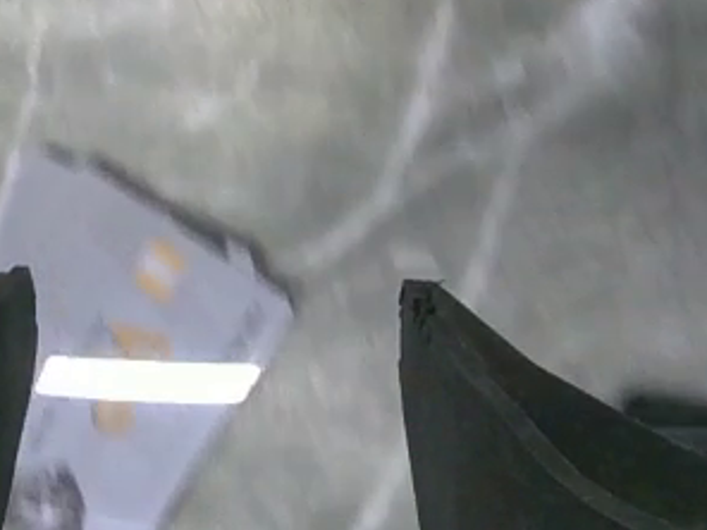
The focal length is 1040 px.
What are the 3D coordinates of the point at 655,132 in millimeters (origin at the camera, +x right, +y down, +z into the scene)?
(53, -24, 187)

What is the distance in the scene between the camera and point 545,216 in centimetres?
19.6

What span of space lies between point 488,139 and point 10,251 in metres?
0.105

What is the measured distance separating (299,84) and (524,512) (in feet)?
0.420

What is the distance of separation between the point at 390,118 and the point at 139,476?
0.097 metres

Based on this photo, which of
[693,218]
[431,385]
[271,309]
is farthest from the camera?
[271,309]

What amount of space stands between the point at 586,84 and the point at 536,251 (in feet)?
0.106

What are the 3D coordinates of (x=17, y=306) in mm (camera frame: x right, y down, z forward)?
(-45, 6, 137)

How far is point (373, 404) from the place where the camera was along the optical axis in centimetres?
21.4

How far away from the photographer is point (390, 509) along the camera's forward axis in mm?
221

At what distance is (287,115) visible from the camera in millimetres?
199

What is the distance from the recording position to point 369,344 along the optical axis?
211mm

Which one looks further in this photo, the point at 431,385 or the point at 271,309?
the point at 271,309

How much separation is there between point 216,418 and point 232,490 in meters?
0.017

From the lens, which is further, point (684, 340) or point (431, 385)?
point (684, 340)

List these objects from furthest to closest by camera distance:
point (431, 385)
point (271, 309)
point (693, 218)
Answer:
point (271, 309), point (693, 218), point (431, 385)

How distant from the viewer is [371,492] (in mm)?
221

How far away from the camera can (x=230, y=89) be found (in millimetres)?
200

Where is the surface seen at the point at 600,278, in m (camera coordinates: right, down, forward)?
(0.045, 0.002, 0.197)

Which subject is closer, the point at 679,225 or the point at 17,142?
the point at 679,225

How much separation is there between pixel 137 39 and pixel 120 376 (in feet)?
0.237

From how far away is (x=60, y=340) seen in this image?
223 millimetres

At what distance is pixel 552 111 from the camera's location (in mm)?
190
